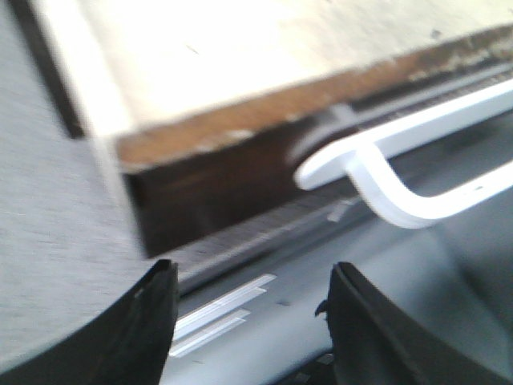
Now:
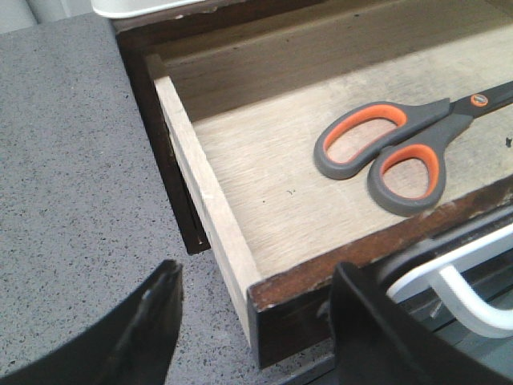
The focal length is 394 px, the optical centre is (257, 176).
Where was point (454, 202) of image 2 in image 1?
[394, 59]
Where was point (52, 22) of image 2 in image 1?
out of view
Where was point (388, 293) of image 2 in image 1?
[300, 172]
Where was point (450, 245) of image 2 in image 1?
[378, 118]
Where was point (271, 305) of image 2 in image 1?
[144, 165]
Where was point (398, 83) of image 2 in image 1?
out of view
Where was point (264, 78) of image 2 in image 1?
out of view
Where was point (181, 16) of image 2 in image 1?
out of view
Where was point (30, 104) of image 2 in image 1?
out of view
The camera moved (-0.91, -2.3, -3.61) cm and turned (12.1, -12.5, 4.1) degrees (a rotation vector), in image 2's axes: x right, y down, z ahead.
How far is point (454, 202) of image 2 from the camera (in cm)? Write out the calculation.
In image 1: (394, 59)
Lens distortion: small
Corrected for the turn = (394, 59) rotated by (-12.1, 12.5, -4.1) degrees = (485, 125)
Shift in y = 125 - 202 = -77 px
Pixels from centre = 125 - 176 = -51 px
Depth = (focal length * move down - pixels from centre * move ahead) / shift = (394 * (-2.3) - (-51) * (-3.61)) / (-77) = (-906.2 - 184.11) / (-77) = -1090.31 / (-77) = 14.2 cm
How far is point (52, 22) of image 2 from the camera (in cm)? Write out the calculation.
In image 1: out of view, so can't triangulate
Estimated depth: about 62.8 cm
